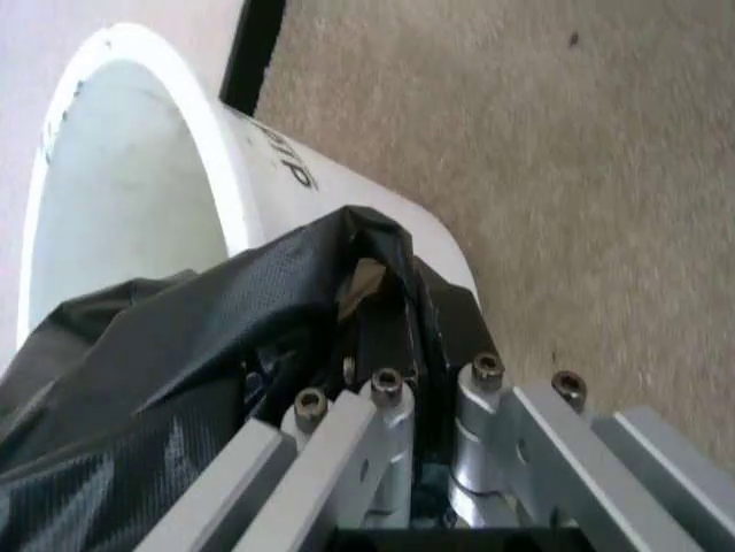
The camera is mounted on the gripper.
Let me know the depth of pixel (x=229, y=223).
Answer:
approximately 121mm
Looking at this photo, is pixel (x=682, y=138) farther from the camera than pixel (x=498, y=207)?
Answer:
nope
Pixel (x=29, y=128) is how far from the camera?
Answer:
approximately 356mm
